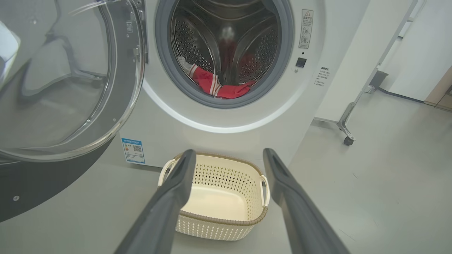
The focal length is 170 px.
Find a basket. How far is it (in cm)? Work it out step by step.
Pixel: (225, 208)
Endpoints: (215, 239), (238, 159)
Size in pixels = √((238 - 215)² + (239 - 159)²) = 83 px
True size ≈ 24.8 cm
Distance = focal length · true size / size in pixels = 170 · 24.8 / 83 = 50.8 cm
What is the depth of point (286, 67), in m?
0.46
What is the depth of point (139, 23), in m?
0.38
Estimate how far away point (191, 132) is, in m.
0.57
